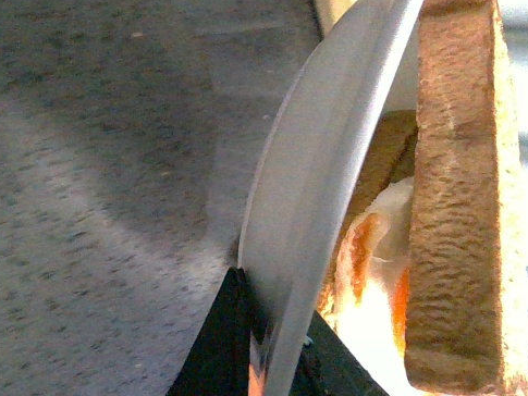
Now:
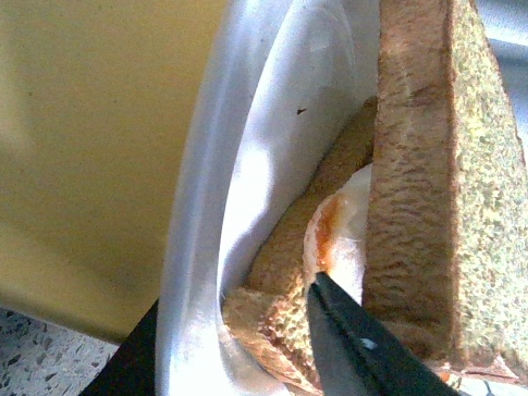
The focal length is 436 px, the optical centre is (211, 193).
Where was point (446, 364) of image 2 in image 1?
moved
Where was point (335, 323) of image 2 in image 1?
on the gripper
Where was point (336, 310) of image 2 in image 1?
on the gripper
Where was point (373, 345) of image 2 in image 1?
on the gripper
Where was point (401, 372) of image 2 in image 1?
on the gripper
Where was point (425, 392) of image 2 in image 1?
on the gripper
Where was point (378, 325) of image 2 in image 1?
on the gripper
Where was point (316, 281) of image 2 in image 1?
on the gripper
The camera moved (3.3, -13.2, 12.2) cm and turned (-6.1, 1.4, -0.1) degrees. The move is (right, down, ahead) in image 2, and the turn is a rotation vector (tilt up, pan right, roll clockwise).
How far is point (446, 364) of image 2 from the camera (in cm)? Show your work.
In image 1: it moved, so can't triangulate
Estimated depth ≈ 9.1 cm
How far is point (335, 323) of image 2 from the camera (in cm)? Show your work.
In image 1: it moves with the camera, so can't triangulate
Estimated depth ≈ 8.2 cm
